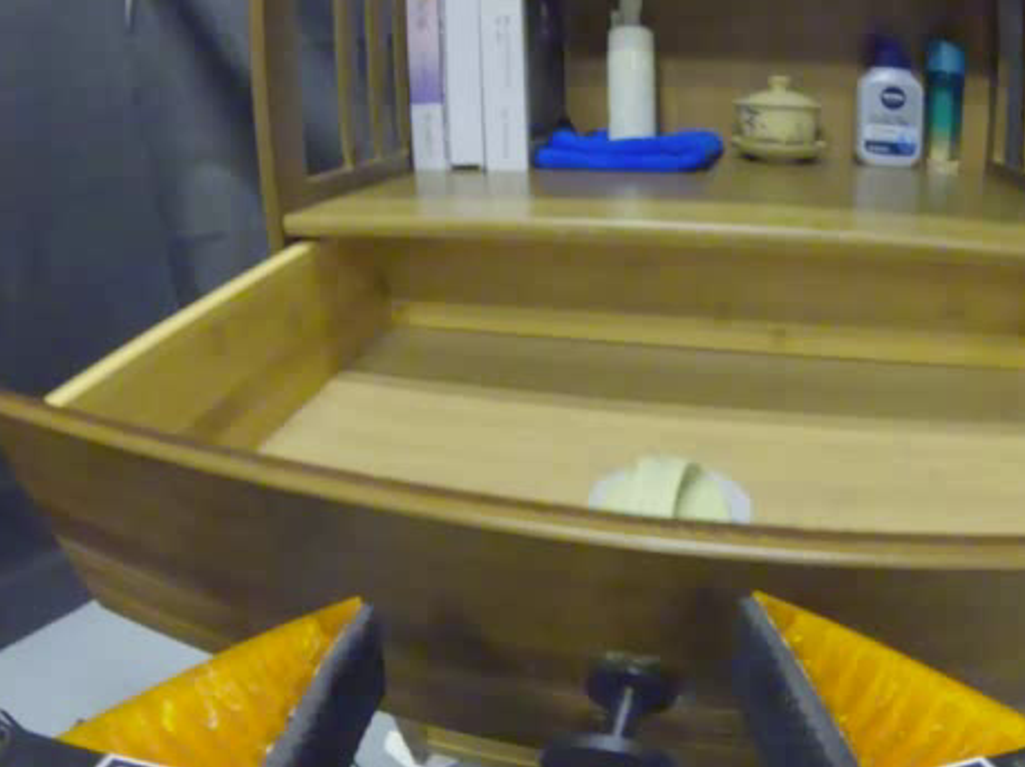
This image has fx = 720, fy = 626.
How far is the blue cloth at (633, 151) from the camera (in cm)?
58.8
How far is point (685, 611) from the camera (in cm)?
15.0
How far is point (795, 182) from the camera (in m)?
0.51
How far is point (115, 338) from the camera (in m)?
1.10
